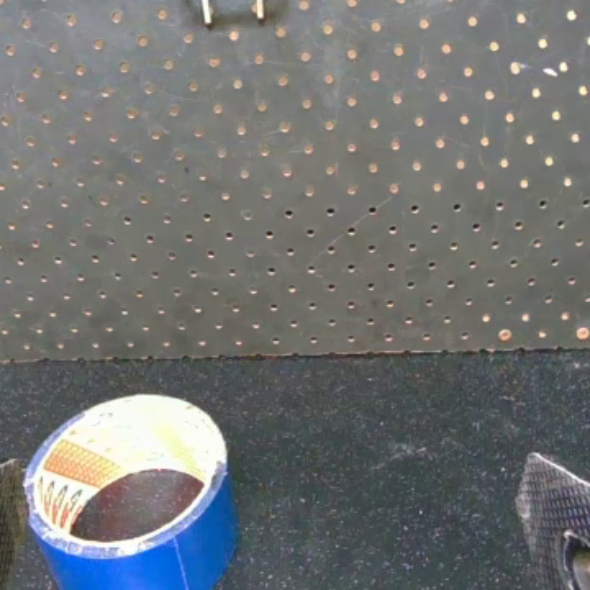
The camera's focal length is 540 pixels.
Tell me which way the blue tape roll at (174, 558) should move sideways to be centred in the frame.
Right.
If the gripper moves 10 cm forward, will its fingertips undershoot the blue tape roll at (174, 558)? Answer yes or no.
No.
